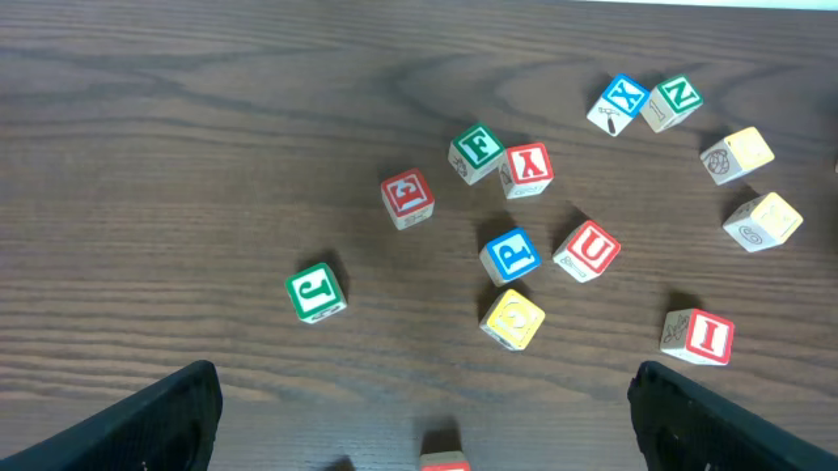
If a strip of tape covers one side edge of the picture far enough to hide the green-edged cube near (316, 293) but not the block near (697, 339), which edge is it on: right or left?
left
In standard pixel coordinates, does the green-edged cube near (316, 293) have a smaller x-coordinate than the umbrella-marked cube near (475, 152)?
yes
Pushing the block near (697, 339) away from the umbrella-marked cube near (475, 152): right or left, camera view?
right
